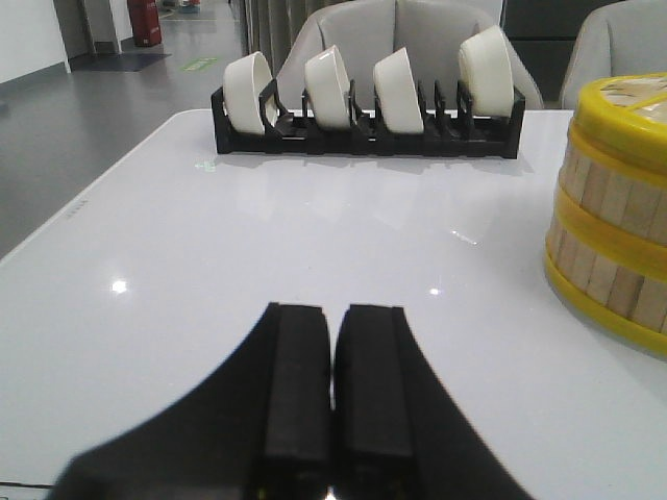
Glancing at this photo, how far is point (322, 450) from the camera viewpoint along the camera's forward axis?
0.073 meters

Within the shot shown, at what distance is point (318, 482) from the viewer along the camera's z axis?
73mm

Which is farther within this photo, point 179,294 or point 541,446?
point 179,294

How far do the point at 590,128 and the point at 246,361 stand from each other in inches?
13.60

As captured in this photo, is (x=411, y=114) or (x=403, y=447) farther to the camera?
(x=411, y=114)

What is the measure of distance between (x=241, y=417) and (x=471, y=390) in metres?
0.282

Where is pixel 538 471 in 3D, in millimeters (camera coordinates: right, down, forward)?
(109, 131, 276)

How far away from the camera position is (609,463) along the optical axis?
279 mm

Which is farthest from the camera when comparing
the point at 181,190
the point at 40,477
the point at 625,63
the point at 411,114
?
the point at 625,63

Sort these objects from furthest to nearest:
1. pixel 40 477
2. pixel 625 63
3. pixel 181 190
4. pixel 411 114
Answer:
pixel 625 63
pixel 411 114
pixel 181 190
pixel 40 477

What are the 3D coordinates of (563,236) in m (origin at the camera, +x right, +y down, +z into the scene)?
(0.179, 0.008, 0.402)

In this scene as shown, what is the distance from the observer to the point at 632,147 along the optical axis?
1.070 ft

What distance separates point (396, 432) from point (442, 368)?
0.281 meters

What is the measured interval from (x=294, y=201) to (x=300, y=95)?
1.336 feet

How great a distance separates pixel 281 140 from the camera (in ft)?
2.268

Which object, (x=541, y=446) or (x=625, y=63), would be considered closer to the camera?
(x=541, y=446)

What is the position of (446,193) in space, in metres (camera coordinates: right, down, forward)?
(0.129, -0.039, 0.587)

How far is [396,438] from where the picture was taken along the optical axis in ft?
0.248

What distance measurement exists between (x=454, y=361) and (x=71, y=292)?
1.021 ft

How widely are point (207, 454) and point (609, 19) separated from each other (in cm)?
113.2

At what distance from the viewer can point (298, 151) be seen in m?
0.695

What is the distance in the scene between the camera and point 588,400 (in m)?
0.318

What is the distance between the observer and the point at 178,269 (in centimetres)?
45.4
